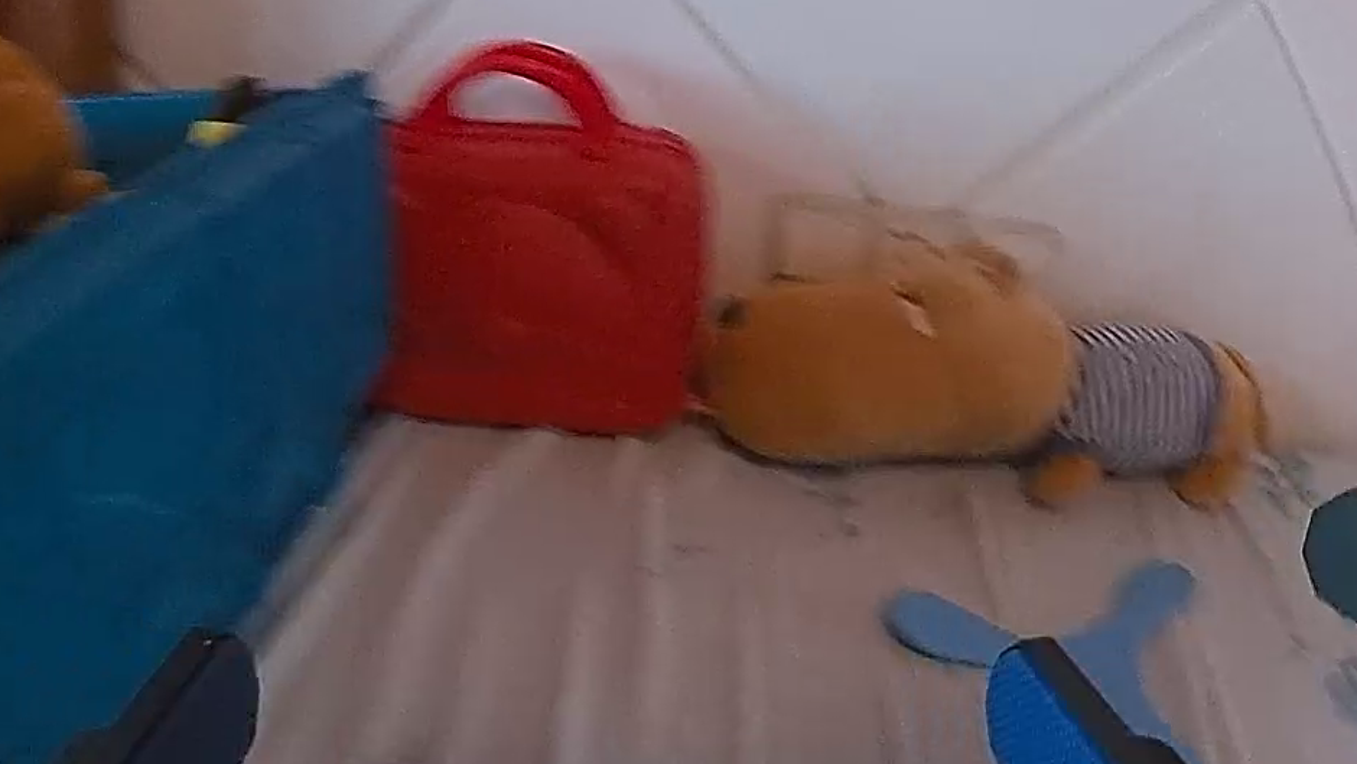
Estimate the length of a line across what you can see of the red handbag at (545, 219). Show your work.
Physical span ≈ 28.3 cm
Endpoints: (535, 425), (554, 47)
Apparent span = √((554 - 535)² + (425 - 47)²) = 378 px
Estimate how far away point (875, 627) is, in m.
0.528
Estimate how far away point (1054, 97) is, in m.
0.639
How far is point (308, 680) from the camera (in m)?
0.482
